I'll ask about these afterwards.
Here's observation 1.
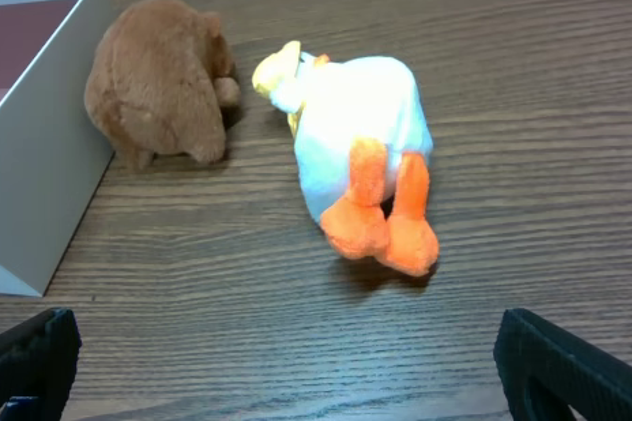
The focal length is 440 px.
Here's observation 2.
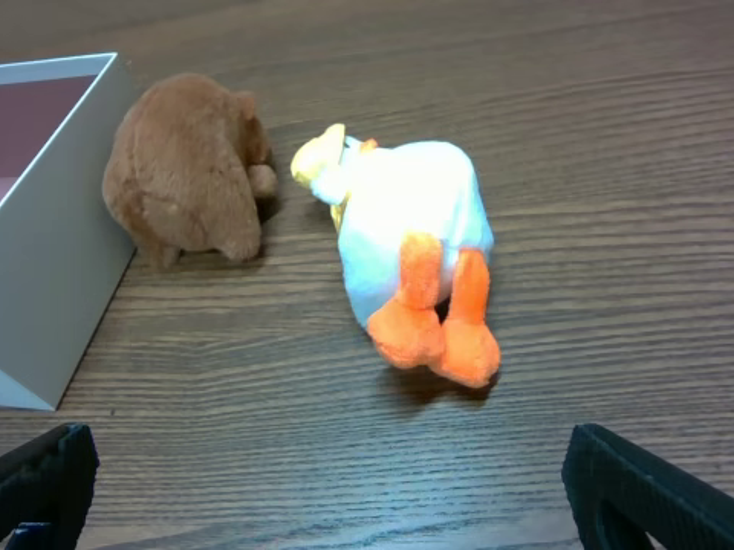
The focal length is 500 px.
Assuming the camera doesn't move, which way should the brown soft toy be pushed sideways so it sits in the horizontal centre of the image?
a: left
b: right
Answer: b
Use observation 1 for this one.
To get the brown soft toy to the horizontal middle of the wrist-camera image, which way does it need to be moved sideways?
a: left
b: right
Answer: b
